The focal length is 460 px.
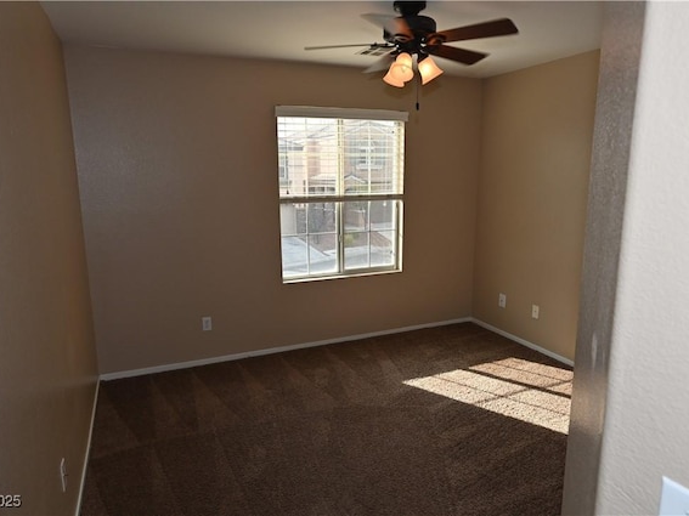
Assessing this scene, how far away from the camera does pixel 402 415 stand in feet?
10.2

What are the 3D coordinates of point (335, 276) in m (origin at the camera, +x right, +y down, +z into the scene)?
(-0.08, 0.17, 4.33)

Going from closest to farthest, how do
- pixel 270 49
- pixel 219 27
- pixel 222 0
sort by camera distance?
pixel 222 0 < pixel 219 27 < pixel 270 49

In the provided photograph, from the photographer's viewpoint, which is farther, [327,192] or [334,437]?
[327,192]

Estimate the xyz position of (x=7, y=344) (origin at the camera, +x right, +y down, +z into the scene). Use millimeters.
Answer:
(-1029, 264, 1400)

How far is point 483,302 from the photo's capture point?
4858 millimetres

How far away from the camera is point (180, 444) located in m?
2.79

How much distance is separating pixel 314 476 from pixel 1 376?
1.66m

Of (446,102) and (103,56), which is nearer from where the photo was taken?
(103,56)

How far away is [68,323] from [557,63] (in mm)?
3947

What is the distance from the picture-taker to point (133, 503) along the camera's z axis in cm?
230

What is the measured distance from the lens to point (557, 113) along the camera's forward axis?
380cm

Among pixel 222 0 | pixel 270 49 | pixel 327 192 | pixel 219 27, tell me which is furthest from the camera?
pixel 327 192

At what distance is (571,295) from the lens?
383cm

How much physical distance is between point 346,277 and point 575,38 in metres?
2.58

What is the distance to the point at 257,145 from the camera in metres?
3.80

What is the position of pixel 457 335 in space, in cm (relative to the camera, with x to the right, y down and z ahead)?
(113, 78, 461)

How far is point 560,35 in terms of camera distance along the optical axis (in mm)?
3055

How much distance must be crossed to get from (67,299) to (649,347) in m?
2.68

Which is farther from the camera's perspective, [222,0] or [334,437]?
[334,437]

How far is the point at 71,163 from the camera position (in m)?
3.09

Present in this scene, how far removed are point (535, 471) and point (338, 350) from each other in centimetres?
205

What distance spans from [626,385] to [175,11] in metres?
2.78
